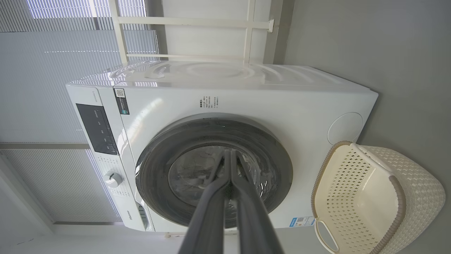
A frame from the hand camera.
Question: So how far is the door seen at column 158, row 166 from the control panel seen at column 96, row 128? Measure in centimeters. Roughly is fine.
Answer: 19 cm.

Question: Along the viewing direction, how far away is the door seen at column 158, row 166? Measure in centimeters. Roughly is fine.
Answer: 48 cm.

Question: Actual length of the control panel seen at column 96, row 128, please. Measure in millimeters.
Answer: 147 mm.

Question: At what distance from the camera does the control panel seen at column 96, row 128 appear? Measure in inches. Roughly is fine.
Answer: 18 in.

